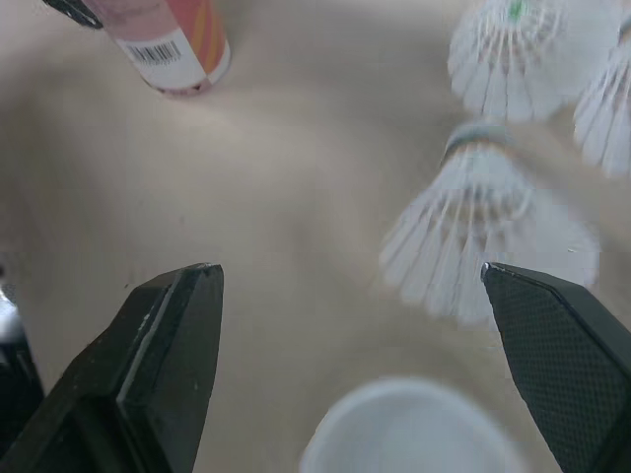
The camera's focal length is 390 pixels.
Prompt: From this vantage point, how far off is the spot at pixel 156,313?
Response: about 6.7 cm

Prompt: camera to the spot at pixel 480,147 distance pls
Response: about 16.9 cm

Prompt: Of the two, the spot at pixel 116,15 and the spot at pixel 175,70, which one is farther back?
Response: the spot at pixel 175,70

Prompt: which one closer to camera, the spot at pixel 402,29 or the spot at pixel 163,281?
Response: the spot at pixel 163,281

